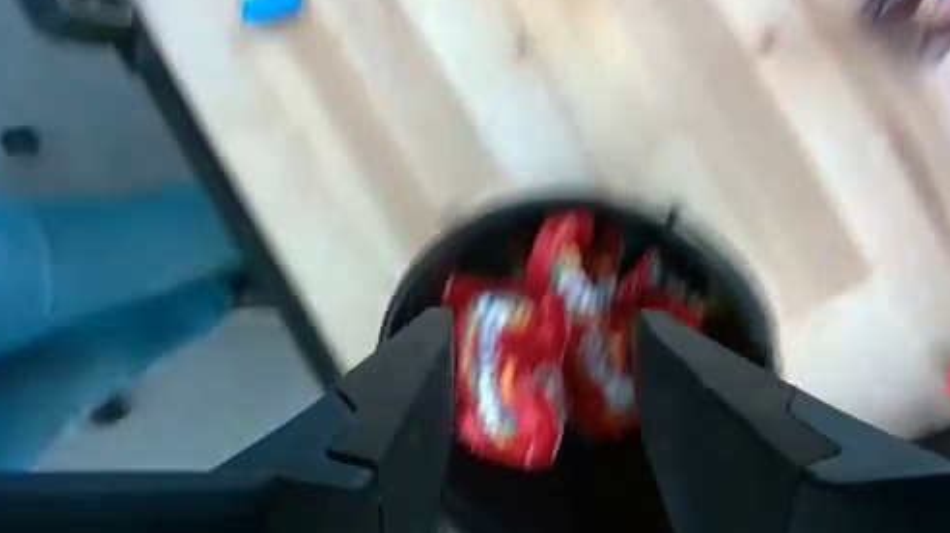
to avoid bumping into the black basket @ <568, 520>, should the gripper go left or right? Left
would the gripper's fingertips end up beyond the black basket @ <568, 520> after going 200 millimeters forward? Yes
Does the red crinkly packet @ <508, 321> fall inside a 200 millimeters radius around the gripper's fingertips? Yes
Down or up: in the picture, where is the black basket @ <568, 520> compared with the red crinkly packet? Down
